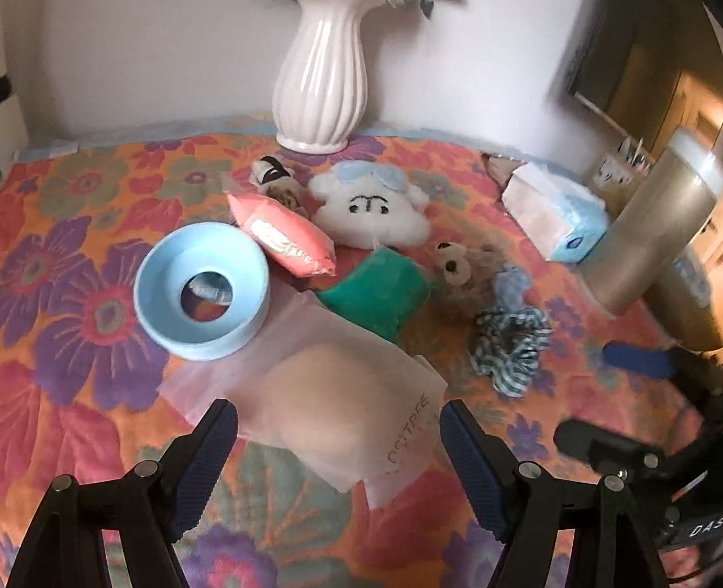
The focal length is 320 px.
[INFO] the spot at pixel (211, 139) camera depth: 270 mm.
[INFO] depth reading for the spot at pixel (100, 453): 94 mm.
[INFO] foreground pick, the spot at pixel (224, 540) vs the spot at pixel (459, 383): The spot at pixel (224, 540).
[INFO] depth to the spot at pixel (350, 228): 195 mm.
[INFO] the spot at pixel (234, 66) depth estimate: 286 mm.
[INFO] the spot at pixel (462, 240) depth: 251 mm.
[INFO] the spot at pixel (211, 139) distance from the spot at pixel (459, 383): 305 mm.
